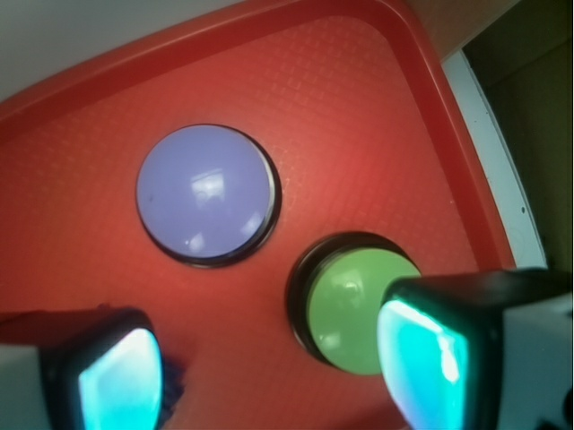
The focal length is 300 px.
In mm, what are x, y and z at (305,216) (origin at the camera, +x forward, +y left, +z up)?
(194, -21, 2)

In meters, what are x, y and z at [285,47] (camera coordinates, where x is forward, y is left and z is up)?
(0.198, -0.009, 0.118)

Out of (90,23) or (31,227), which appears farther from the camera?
(31,227)

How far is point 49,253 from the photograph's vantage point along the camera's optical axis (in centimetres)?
18.3

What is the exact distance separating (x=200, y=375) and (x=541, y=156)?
0.934 feet

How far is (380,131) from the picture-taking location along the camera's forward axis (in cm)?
20.0

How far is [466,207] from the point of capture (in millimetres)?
197

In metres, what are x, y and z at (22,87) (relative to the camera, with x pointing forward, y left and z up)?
(0.180, 0.167, 0.088)

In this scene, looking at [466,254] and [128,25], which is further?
[466,254]

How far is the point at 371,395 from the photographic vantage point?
192 millimetres

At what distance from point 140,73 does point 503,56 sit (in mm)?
254

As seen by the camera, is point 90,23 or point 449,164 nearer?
point 90,23

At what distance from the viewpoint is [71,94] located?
0.597ft

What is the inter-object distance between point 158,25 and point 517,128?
261 mm

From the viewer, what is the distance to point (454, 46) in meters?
0.171

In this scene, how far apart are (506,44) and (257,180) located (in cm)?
20.4

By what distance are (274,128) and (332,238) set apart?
0.081 meters

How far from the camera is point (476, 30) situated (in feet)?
0.501

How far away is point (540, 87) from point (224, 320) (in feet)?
0.868

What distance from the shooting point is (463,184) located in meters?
0.194

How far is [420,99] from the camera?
0.200 metres
